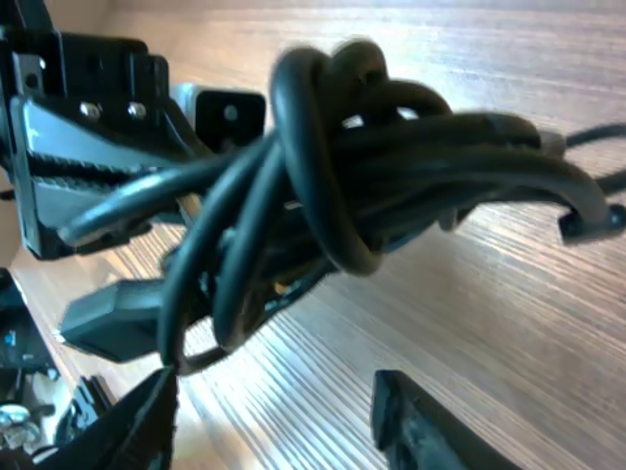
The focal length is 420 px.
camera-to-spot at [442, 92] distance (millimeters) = 316
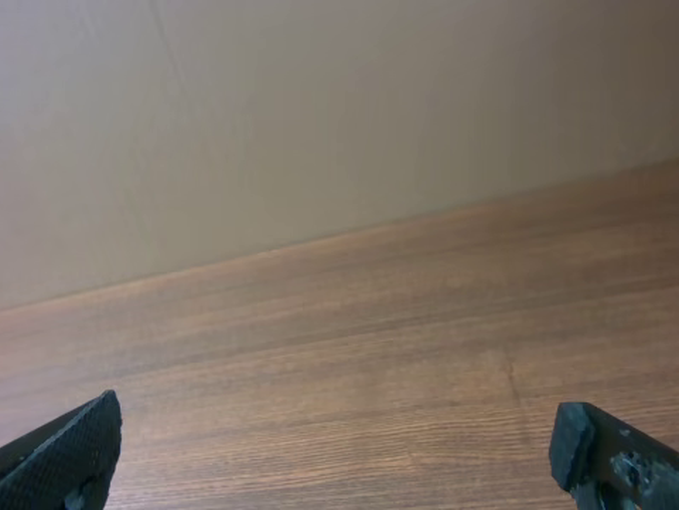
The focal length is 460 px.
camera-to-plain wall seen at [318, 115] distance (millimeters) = 566
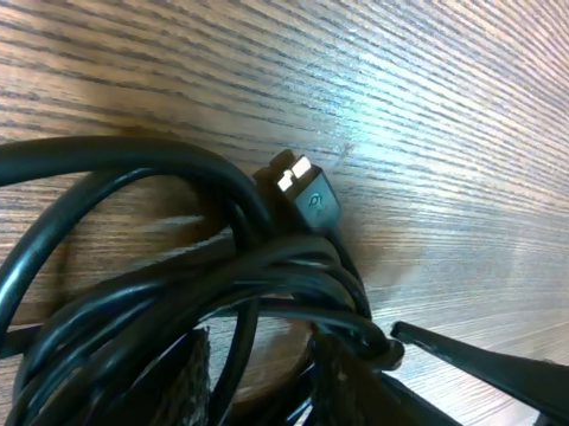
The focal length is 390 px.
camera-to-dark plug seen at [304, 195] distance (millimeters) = 110
